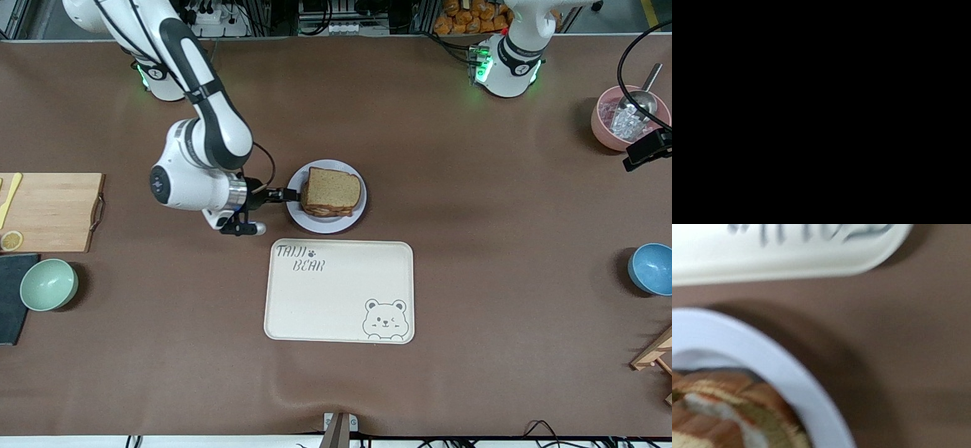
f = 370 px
**What distance is the plate located at [826, 420] from the camera at? Report lengths in inches. Leave out the unit.**
8.5

**distance from camera to the spot at [714, 369]? Report lengths in inches. Leave out the unit.**
10.4

**depth from camera for the spot at [783, 317]
Report lengths in inches. Leave out the unit.**
9.4

